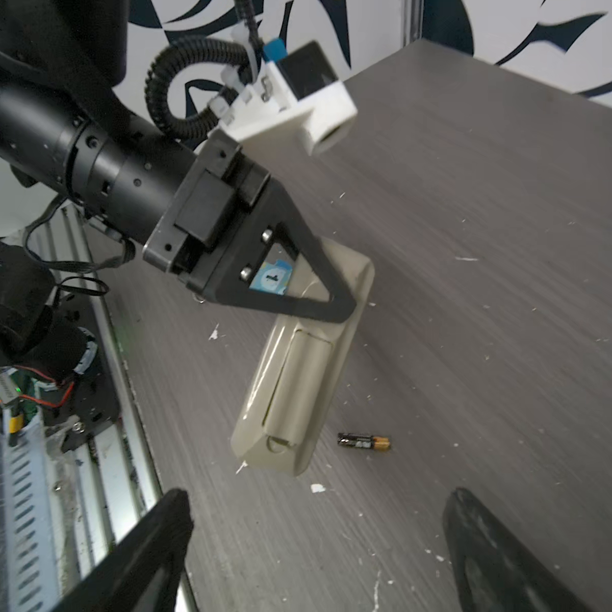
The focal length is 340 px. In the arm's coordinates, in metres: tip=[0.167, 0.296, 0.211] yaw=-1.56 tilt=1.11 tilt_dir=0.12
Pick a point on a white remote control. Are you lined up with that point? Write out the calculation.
White remote control: pixel (296, 392)
Going straight down, the gripper lands at: (374, 552)
Offset right in the image: about -0.027 m
Offset up in the image: about 0.065 m
Image right, in the arm's axes = (cos(yaw), sin(yaw)) = (cos(-1.56), sin(-1.56)) = (0.011, -1.000)
Image up, in the arm's axes = (-sin(yaw), cos(yaw)) = (1.000, 0.011)
Move = offset right * image right + offset up * image up = -0.027 * (0.011, -1.000) + 0.065 * (1.000, 0.011) = (0.065, 0.028) m
New position = tip + move = (0.167, 0.296) + (0.065, 0.028) = (0.232, 0.324) m
Distance to move = sqrt(0.065^2 + 0.028^2) = 0.071 m
Lined up (within 0.02 m)? 0.071 >= 0.02, so no
